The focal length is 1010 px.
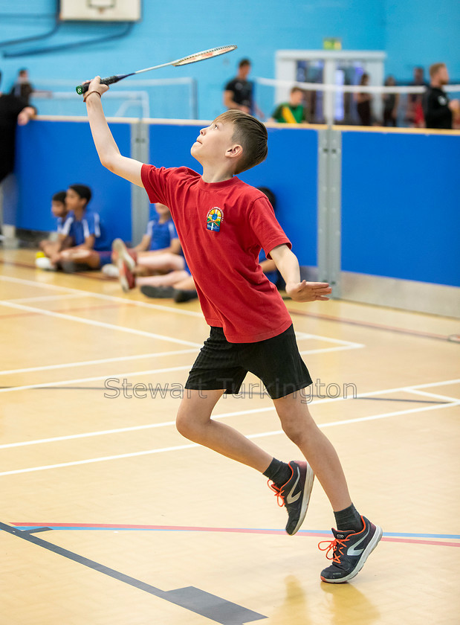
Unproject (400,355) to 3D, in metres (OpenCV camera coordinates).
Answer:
(1.36, 0.34, 8.09)

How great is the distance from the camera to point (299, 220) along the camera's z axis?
35.4ft

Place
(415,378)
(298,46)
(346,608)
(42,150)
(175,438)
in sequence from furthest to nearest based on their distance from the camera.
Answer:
(298,46) → (42,150) → (415,378) → (175,438) → (346,608)

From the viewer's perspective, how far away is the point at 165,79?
22.8 metres

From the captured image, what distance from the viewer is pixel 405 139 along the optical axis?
9.80 meters

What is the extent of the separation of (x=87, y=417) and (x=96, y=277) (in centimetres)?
591

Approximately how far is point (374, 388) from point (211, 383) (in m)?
3.25

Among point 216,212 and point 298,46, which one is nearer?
point 216,212

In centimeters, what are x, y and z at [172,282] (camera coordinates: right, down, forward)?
(-62, -32, 1089)

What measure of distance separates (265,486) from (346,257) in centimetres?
562

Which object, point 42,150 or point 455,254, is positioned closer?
point 455,254

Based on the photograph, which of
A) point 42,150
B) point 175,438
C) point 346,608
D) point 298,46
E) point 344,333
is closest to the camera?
point 346,608

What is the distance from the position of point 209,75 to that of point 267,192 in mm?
14989

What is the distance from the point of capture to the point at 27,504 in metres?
4.72

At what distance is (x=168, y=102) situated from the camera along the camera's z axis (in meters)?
22.6

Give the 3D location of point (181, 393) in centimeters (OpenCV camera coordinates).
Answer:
(-33, 55, 685)

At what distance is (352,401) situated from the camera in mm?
6695

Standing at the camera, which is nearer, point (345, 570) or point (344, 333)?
point (345, 570)

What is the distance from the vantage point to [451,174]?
372 inches

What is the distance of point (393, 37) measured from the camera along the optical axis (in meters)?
26.8

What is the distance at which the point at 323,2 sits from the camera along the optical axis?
85.4ft

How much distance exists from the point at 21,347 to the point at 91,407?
1.98 metres

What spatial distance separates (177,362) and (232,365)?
3.81 m
